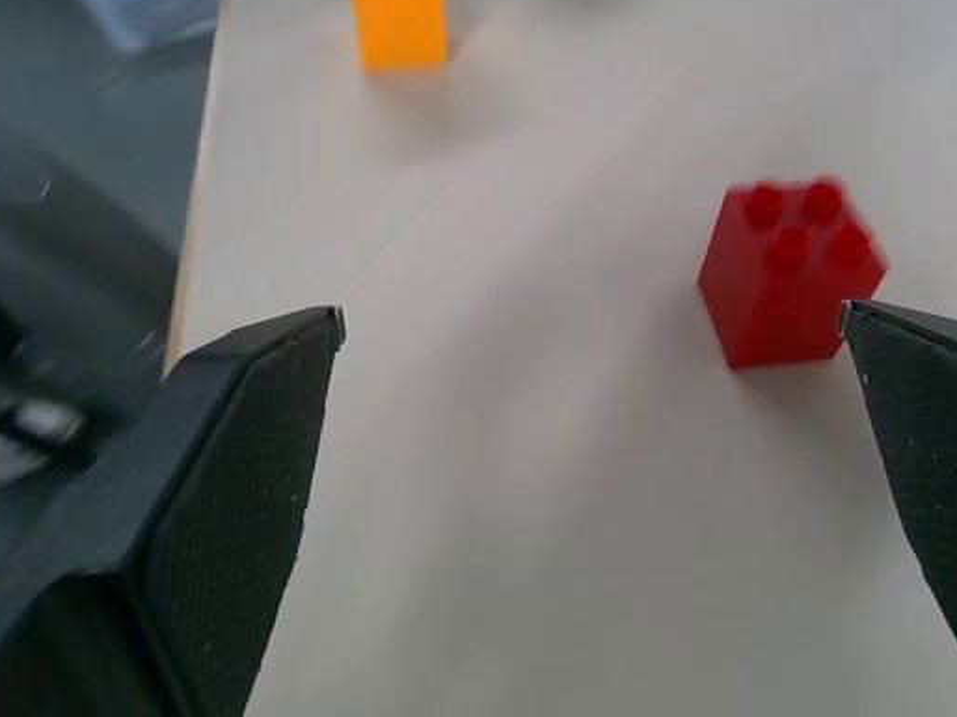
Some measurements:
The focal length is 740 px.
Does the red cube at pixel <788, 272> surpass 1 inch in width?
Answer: yep
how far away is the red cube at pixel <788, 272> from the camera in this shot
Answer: Roughly 168 millimetres from the viewpoint.
